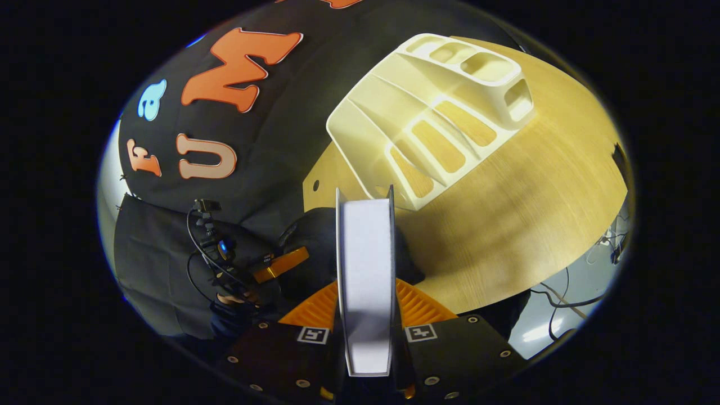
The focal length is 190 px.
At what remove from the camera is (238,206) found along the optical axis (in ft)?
2.99

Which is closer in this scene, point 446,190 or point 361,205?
point 361,205

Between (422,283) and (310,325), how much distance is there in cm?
28.7

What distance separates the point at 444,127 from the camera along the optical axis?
0.32 metres

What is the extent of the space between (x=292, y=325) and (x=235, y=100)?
2.144 ft

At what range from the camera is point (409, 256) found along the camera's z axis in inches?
13.21

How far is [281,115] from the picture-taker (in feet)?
1.66

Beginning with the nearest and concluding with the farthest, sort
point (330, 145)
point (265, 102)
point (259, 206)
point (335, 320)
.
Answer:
1. point (335, 320)
2. point (265, 102)
3. point (330, 145)
4. point (259, 206)

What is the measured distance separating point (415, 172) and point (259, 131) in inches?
22.57

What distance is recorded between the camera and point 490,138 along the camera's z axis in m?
0.24

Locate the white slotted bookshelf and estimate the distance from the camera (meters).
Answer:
[433, 112], 0.343 meters

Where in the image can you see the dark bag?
[315, 242]

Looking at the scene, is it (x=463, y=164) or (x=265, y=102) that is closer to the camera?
(x=463, y=164)

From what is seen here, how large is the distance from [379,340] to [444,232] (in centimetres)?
24.6

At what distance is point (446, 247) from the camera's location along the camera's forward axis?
0.28 meters

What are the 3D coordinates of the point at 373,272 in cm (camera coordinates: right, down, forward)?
(0.9, 5.0, 11.5)

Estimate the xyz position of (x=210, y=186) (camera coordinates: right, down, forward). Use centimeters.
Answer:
(-77.7, -12.2, 68.3)

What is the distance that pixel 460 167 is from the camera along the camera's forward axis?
0.938ft

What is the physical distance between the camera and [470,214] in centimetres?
26.0
